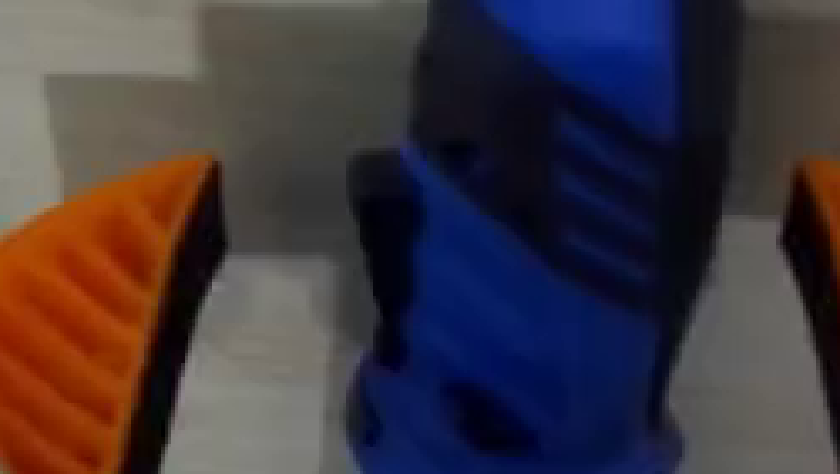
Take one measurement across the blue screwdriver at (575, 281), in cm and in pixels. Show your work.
Real size ≈ 5.1 cm
Edges: (366, 252), (695, 299)
Size in pixels = √((695 - 366)² + (299 - 252)²) = 332 px
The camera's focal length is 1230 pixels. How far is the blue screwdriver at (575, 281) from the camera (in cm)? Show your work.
Distance from the camera = focal length × real size / size in pixels = 1230 × 5.1 / 332 = 18.9 cm
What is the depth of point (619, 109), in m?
0.167
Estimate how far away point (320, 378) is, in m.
0.234
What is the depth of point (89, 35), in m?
0.202
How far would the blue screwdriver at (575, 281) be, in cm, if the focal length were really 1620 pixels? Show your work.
Distance from the camera = focal length × real size / size in pixels = 1620 × 5.1 / 332 = 24.9 cm
